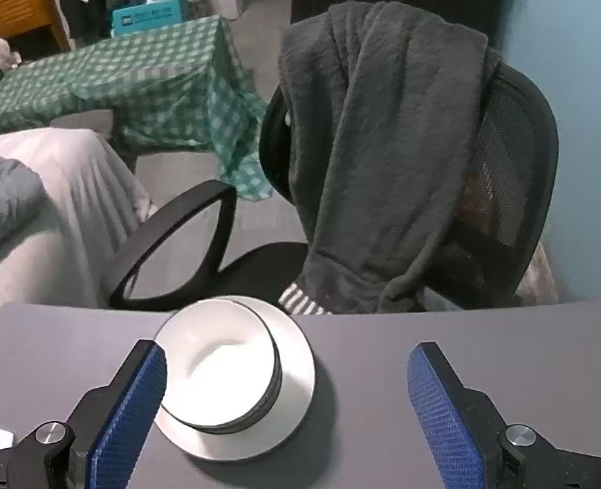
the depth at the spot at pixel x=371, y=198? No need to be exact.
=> 633 mm.
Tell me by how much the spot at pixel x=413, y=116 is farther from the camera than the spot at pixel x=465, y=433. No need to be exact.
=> 446 mm.
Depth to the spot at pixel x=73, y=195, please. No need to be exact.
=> 1082 mm.
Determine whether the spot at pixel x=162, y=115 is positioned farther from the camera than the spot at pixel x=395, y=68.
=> Yes.
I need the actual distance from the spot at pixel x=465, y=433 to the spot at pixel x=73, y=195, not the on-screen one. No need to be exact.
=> 1221 mm.
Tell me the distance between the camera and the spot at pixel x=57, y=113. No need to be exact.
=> 1462 mm.
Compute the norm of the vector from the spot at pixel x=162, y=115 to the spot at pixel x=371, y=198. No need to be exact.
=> 1207 mm.
